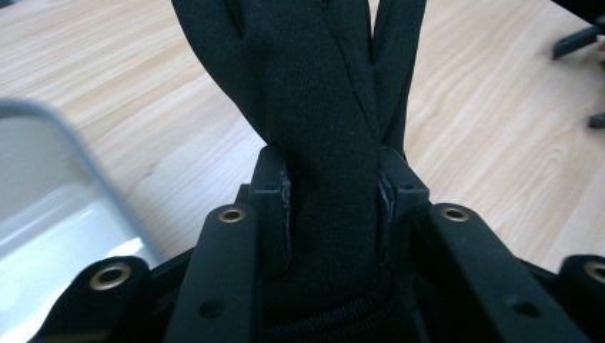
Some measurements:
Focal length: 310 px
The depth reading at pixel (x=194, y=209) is 24 cm.
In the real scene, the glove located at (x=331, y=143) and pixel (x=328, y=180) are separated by 1 cm, point to point.
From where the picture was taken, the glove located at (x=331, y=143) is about 9 cm away.
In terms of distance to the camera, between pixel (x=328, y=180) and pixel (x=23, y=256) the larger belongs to pixel (x=23, y=256).
